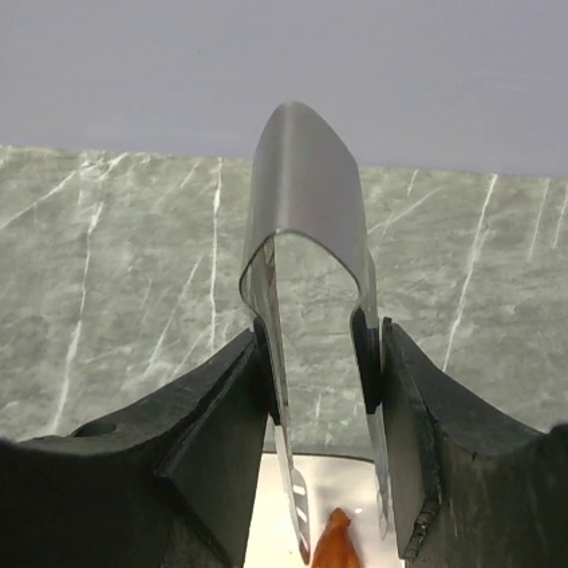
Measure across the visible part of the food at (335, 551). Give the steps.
True size ≈ 2.3 cm
Opposite edges: (315, 551), (355, 551)
Size in the image = 355 − 315 = 40 px
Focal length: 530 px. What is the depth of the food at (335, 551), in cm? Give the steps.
Distance = focal length × true size / size in the image = 530 × 2.3 / 40 = 30.5 cm
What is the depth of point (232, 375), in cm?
10.4
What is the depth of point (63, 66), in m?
0.41
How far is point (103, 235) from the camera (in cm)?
42.3
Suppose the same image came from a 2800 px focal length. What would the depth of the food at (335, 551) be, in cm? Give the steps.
Distance = focal length × true size / size in the image = 2800 × 2.3 / 40 = 161.0 cm
